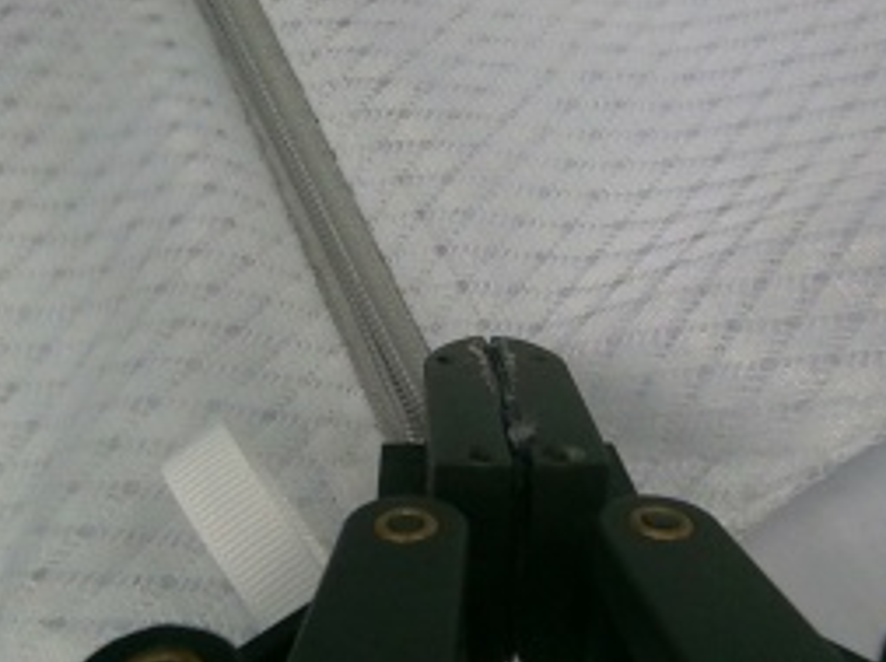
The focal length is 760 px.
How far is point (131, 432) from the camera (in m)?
0.106
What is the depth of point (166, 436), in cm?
10.5
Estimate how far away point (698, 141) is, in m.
0.125
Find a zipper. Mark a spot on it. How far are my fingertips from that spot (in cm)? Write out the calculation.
Where the fingertips would meet: pixel (503, 425), depth ≈ 11.2 cm
Zipper: pixel (299, 155), depth ≈ 13.6 cm
Ahead = object depth - fingertip depth = 13.6 - 11.2 = 2.4 cm
Right of the fingertips ≈ -3.5 cm
Down from the fingertips ≈ -4.7 cm
Distance = sqrt(ahead^2 + right^2 + down^2) = sqrt(2.4^2 + (-3.5)^2 + (-4.7)^2) = 6.3 cm
